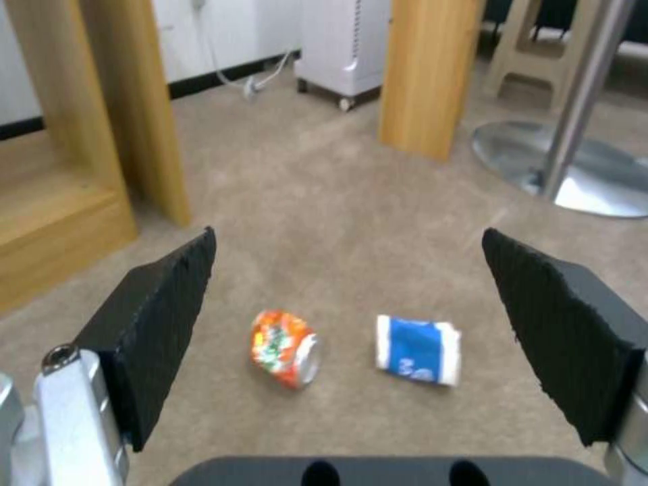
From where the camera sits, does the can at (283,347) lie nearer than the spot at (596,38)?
yes
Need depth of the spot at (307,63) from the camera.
1342 mm
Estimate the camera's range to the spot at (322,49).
1271 mm
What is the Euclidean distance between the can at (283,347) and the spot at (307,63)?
1088 mm
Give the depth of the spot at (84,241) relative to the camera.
622 mm
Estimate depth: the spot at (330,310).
595 mm
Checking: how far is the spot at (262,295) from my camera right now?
615 mm
